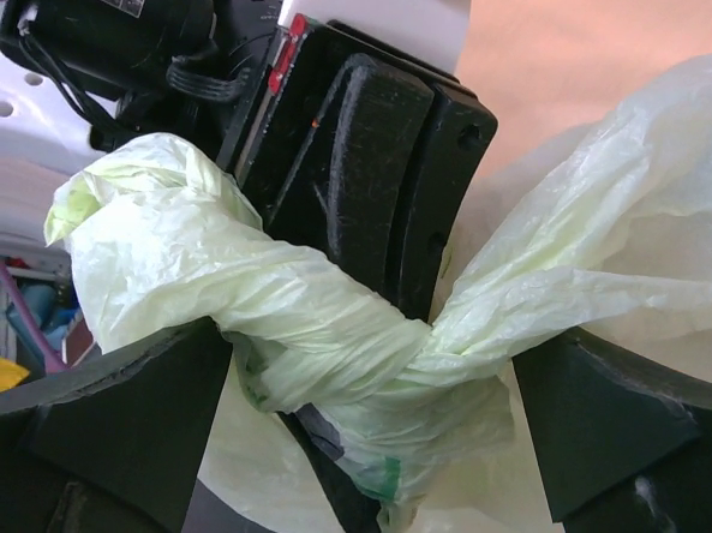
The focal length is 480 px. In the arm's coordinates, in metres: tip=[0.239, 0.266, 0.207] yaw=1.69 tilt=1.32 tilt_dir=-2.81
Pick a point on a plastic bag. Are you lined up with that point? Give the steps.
Plastic bag: at (382, 379)
Where the gripper would land, going straight down: (370, 309)
Gap right in the image ≈ 0.021 m
Gap up in the image ≈ -0.024 m
Image right, in the arm's axes = (cos(yaw), sin(yaw)) = (cos(1.69), sin(1.69)) = (-0.119, 0.993)
Image up, in the arm's axes = (-sin(yaw), cos(yaw)) = (-0.993, -0.119)
Move = gap right * image right + gap up * image up = 0.021 * (-0.119, 0.993) + (-0.024) * (-0.993, -0.119) = (0.021, 0.024) m
Goal = tip + move = (0.239, 0.266) + (0.021, 0.024) = (0.260, 0.290) m
Length of the move = sqrt(0.021^2 + 0.024^2) = 0.032 m
Lined up (within 0.02 m)? 0.032 >= 0.02, so no
